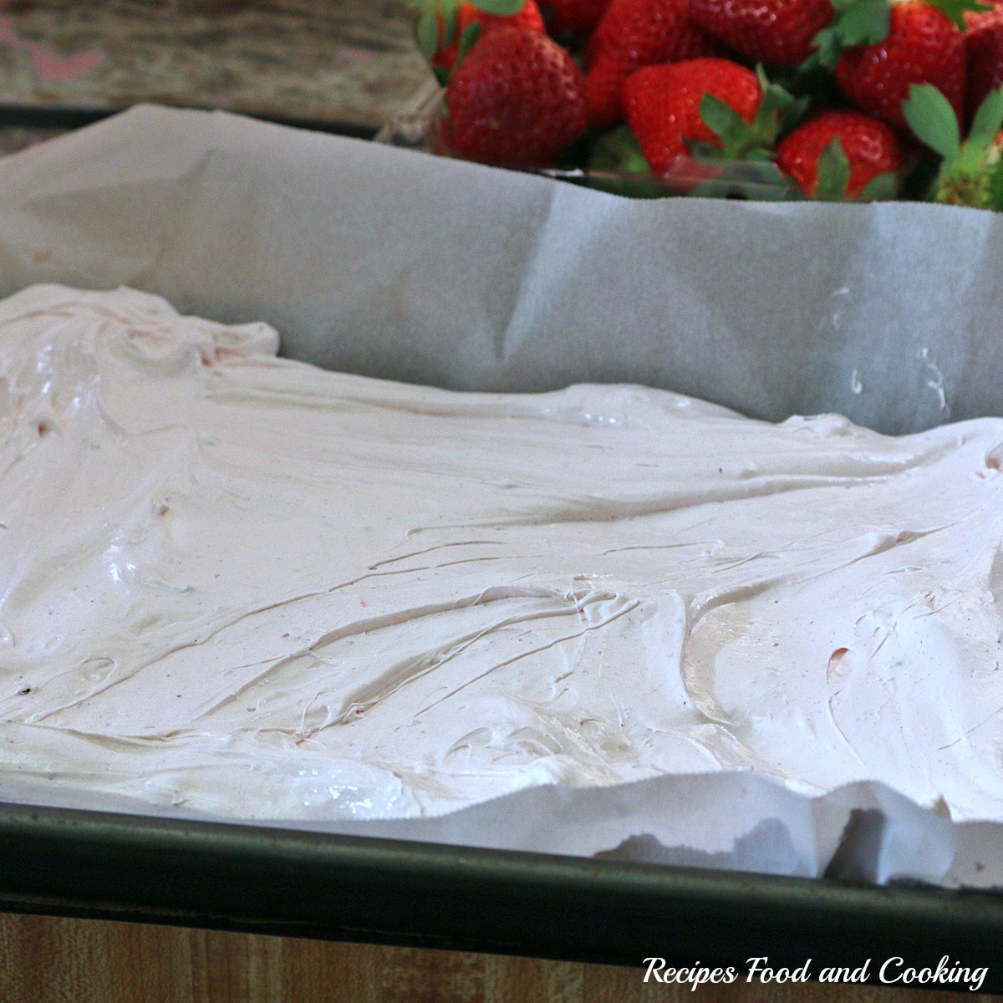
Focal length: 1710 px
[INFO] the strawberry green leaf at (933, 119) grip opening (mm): 13
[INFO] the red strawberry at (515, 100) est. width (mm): 40
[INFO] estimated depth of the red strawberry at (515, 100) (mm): 489
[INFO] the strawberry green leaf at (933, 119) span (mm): 23
